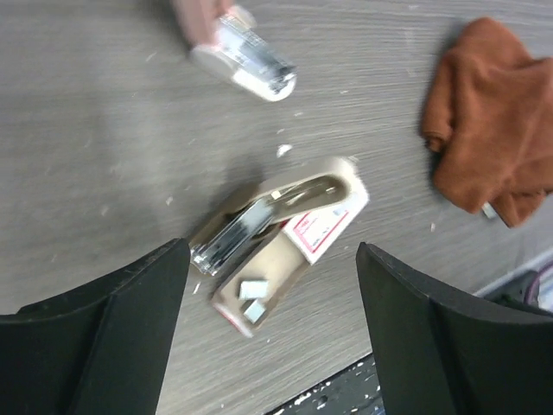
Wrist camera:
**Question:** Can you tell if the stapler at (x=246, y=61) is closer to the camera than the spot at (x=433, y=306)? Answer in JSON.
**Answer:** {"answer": false}

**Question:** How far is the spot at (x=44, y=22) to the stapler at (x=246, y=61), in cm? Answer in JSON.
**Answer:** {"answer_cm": 10}

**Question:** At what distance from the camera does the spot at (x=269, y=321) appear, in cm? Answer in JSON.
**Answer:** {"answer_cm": 24}

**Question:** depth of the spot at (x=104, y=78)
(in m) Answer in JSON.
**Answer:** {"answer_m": 0.17}

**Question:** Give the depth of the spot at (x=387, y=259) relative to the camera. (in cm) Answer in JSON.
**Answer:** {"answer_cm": 12}

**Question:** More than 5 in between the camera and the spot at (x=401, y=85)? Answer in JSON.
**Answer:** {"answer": true}

